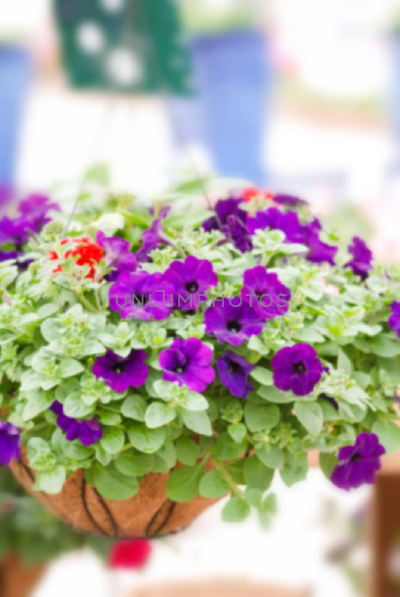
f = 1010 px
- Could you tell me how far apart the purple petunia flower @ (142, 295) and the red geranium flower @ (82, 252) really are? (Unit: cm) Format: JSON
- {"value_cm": 9.4}
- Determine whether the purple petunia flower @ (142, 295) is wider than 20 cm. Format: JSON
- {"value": false}
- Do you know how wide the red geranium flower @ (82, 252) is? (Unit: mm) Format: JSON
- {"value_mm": 58}
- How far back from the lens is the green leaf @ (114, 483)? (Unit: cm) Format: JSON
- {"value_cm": 103.8}
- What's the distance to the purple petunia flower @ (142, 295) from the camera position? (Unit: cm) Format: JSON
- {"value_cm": 104.5}
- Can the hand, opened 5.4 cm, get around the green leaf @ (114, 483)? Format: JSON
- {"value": true}
